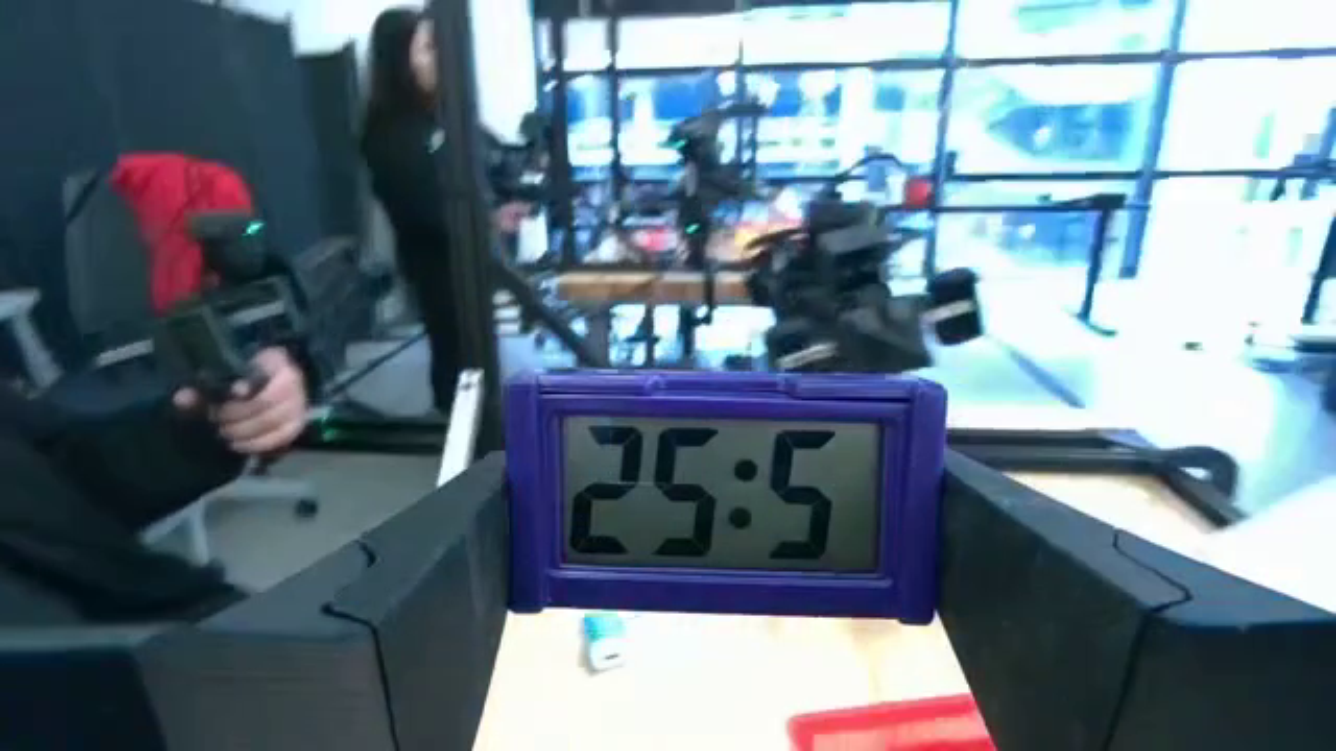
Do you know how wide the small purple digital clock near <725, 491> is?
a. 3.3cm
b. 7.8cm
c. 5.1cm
a
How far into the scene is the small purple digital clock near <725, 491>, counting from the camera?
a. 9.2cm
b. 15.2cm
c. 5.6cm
a
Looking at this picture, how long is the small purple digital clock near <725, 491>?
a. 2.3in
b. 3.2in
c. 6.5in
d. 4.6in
a
